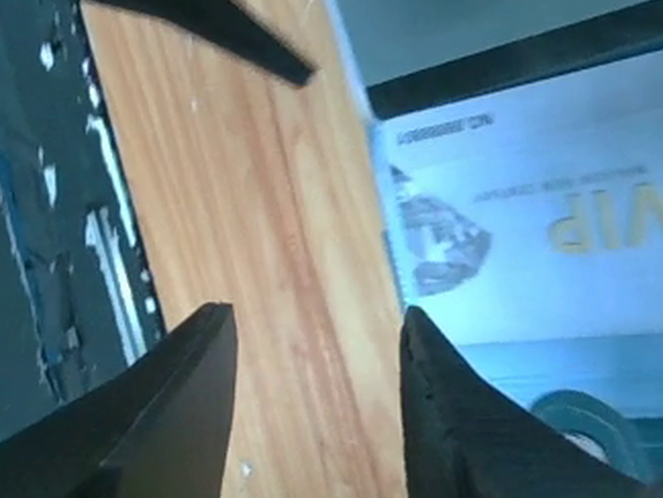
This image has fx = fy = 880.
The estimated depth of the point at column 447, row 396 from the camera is 10.2 centimetres.
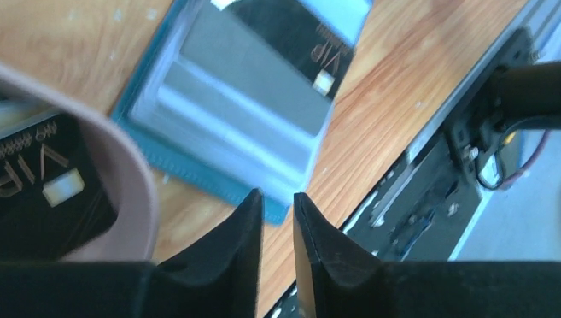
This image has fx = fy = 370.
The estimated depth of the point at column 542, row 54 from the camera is 45.2 centimetres.
